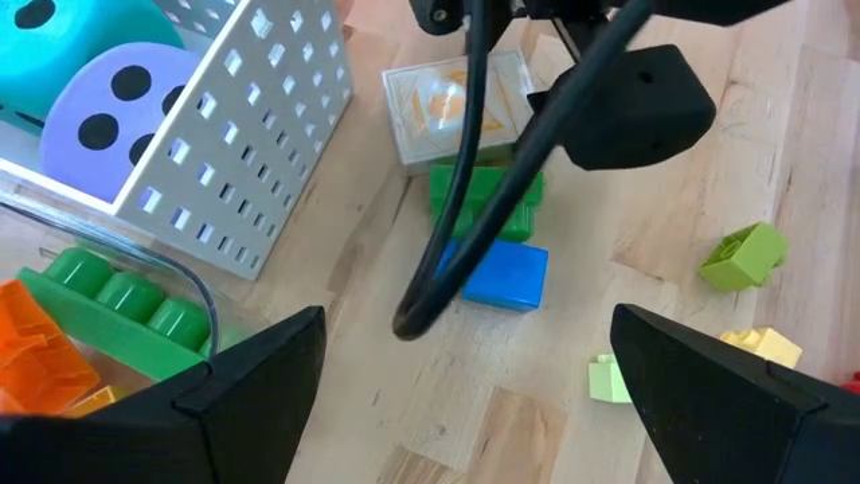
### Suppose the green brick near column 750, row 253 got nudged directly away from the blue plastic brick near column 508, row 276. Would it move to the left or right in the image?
right

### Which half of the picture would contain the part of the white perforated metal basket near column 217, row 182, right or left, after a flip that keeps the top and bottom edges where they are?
right

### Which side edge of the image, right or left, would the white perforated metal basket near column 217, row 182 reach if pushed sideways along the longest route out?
right

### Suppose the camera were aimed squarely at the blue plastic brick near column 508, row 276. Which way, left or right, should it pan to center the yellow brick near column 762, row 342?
right

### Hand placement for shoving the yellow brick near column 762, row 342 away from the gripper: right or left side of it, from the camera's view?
left

